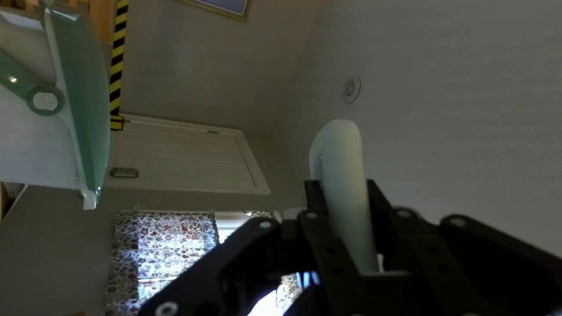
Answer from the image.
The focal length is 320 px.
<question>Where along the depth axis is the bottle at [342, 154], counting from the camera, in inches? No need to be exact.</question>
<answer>6 in.</answer>
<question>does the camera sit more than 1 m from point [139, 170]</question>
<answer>Yes.</answer>
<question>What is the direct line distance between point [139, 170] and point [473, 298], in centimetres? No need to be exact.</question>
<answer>255 cm.</answer>
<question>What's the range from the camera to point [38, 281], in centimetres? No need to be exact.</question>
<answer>148 cm.</answer>
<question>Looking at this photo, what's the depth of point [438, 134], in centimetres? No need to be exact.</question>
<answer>185 cm.</answer>
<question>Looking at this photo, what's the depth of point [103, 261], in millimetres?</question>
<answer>1680 mm.</answer>
